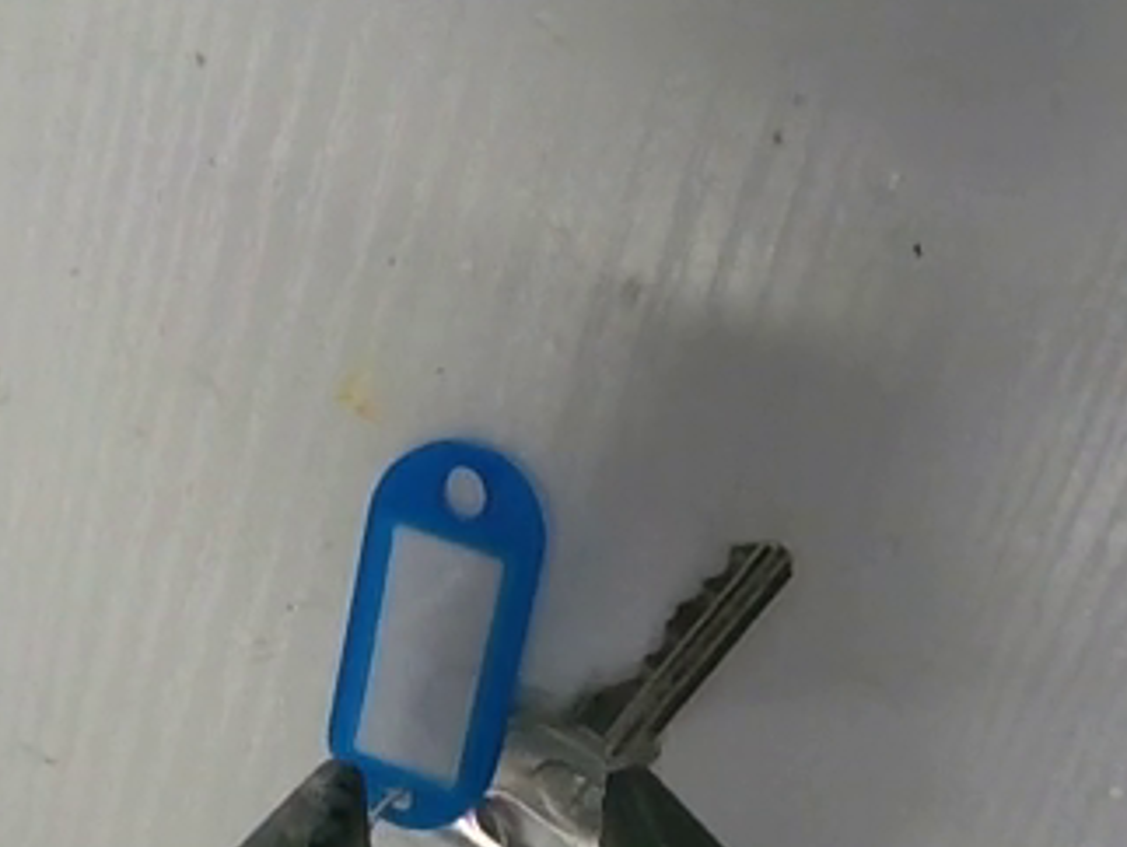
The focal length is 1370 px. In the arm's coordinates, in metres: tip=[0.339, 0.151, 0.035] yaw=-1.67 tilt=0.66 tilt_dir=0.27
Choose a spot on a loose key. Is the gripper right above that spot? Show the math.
Loose key: at (698, 645)
Spot straight below the gripper: (524, 740)
Gap right in the picture ≈ 0.021 m
Gap up in the picture ≈ 0.013 m
Picture right, in the arm's axes = (cos(yaw), sin(yaw)) = (cos(-1.67), sin(-1.67)) = (-0.099, -0.995)
Picture up, in the arm's axes = (-sin(yaw), cos(yaw)) = (0.995, -0.099)
Move = gap right * picture right + gap up * picture up = 0.021 * (-0.099, -0.995) + 0.013 * (0.995, -0.099) = (0.011, -0.022) m
Goal = tip + move = (0.339, 0.151) + (0.011, -0.022) = (0.350, 0.129) m
Length of the move = sqrt(0.011^2 + (-0.022)^2) = 0.025 m
Lined up (within 0.02 m)? 0.025 >= 0.02, so no
